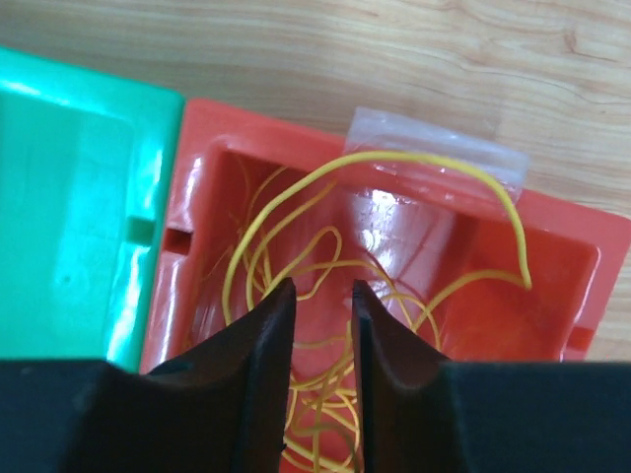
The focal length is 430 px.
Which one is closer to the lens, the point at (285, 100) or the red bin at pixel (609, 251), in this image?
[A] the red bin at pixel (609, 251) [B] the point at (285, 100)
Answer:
A
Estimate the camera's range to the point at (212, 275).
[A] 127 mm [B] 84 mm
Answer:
A
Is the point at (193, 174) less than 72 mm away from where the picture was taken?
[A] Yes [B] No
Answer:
B
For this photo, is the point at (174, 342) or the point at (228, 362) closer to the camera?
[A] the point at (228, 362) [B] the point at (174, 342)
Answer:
A
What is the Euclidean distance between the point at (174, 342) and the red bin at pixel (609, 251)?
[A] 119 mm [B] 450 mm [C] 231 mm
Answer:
A
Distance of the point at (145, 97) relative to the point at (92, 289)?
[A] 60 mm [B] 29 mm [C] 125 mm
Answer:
C
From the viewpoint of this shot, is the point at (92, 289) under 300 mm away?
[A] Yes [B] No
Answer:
A
